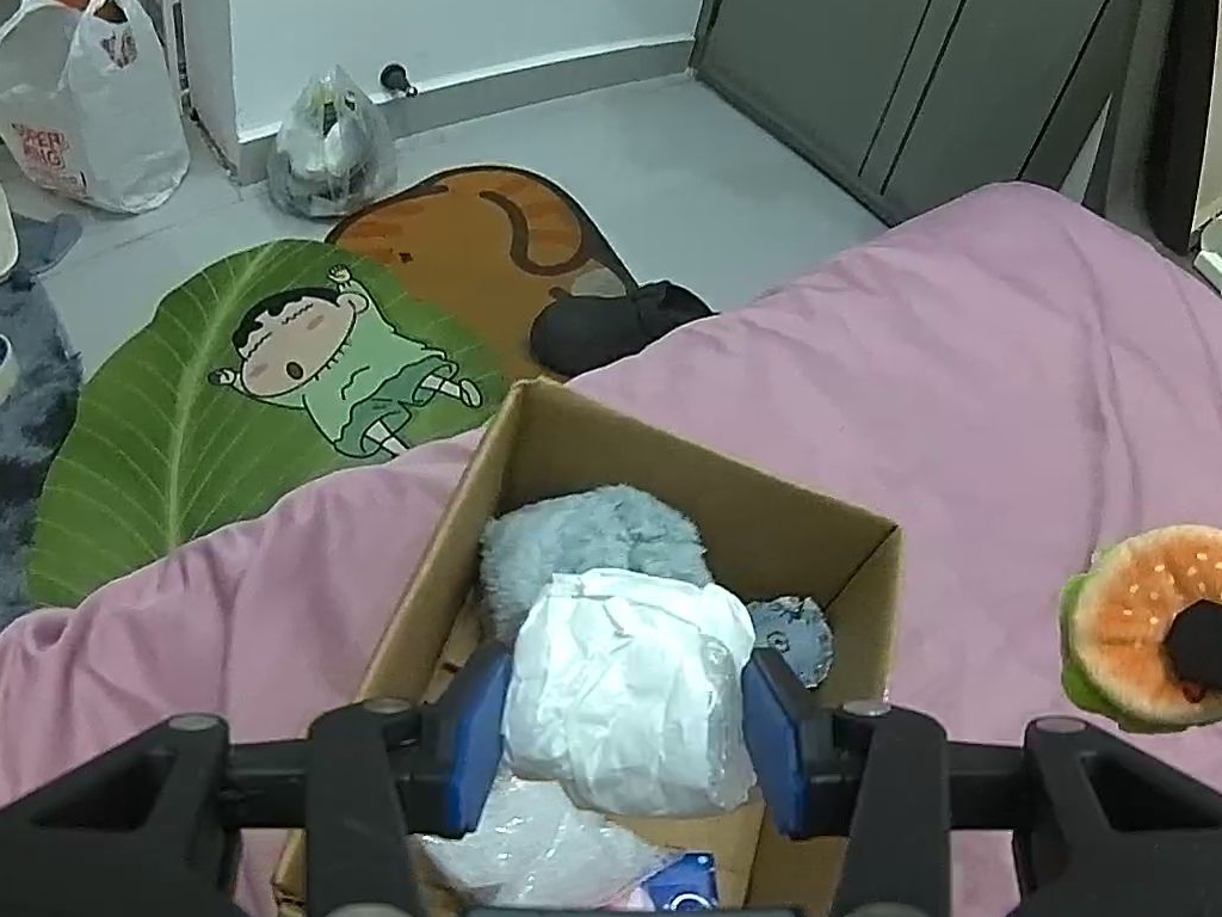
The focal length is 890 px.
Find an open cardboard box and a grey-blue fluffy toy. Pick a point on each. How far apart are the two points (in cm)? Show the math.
Open cardboard box: at (868, 617), depth ≈ 30.1 cm
Grey-blue fluffy toy: at (593, 541), depth ≈ 30.8 cm
Offset in the image plane ≈ 10.0 cm
Depth offset = 30.8 - 30.1 = 0.7 cm
Distance = √(offset in the image plane² + depth offset²) = √(10.0² + 0.7²) = 10.0 cm
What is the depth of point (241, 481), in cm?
88.8
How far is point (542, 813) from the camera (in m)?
0.268
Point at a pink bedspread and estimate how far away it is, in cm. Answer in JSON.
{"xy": [1056, 398], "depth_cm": 50.4}
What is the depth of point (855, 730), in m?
0.102
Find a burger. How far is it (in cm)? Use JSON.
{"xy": [1155, 623], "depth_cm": 17.9}
